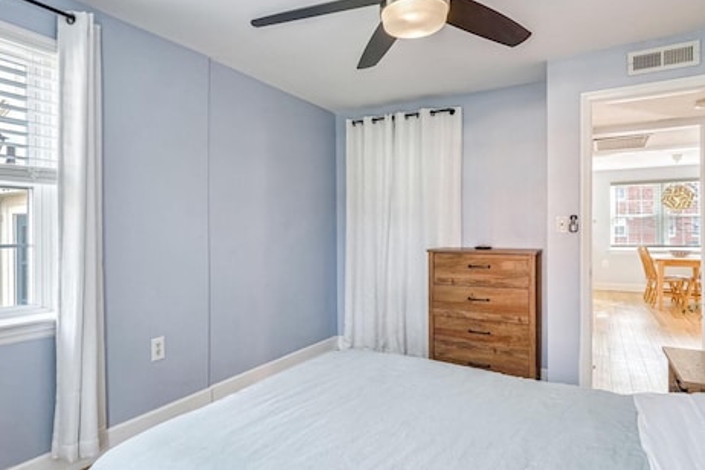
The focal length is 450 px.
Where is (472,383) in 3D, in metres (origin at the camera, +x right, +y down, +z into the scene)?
(0.45, 0.56, 1.74)

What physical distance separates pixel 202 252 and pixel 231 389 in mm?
991

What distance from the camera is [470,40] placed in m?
2.67

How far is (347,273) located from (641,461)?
3.07 m

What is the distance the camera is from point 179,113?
267 centimetres

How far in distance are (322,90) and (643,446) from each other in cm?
311

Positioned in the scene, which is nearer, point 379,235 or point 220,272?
point 220,272

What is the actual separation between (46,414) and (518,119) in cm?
356

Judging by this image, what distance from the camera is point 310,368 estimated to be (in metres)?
1.84

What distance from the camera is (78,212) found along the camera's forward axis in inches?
79.4

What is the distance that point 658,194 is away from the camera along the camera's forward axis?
8.49 meters

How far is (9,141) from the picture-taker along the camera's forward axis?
191cm

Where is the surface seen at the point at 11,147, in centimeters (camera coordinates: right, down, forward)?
(-152, -39, 193)

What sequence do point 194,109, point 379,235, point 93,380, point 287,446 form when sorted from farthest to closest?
point 379,235 > point 194,109 > point 93,380 > point 287,446

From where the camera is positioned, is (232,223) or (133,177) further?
(232,223)

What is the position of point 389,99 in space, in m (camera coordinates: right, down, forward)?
(0.32, -1.18, 3.92)

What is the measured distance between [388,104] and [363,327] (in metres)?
2.01

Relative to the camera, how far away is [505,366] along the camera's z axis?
3.24 metres

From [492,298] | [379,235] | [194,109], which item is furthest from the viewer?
[379,235]

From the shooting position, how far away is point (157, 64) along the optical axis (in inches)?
99.8

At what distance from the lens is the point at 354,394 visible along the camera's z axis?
5.25ft

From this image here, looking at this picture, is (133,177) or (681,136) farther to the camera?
(681,136)

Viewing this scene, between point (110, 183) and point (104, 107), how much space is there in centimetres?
39
